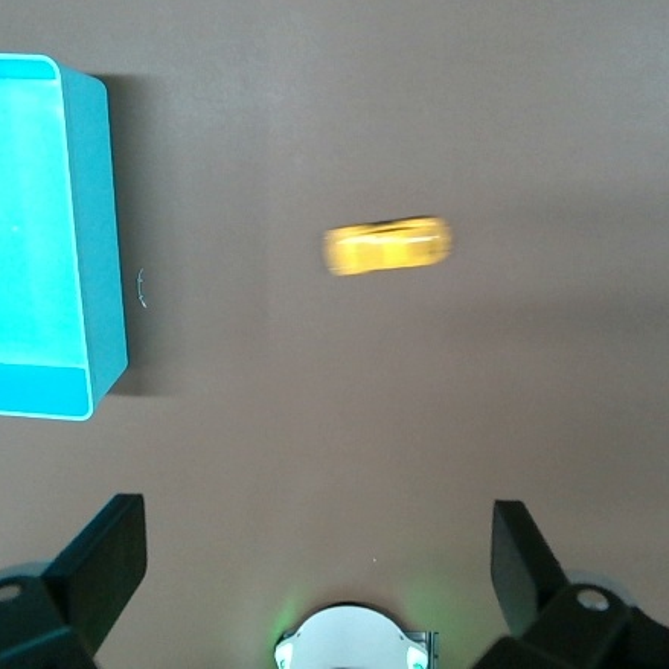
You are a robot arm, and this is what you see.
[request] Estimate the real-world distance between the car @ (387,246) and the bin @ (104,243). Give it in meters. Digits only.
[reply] 0.283
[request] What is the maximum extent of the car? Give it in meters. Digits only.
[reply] 0.129
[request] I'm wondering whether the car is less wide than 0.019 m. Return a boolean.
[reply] false
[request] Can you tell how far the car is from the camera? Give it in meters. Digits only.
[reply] 0.599
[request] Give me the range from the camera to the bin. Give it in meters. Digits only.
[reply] 0.586
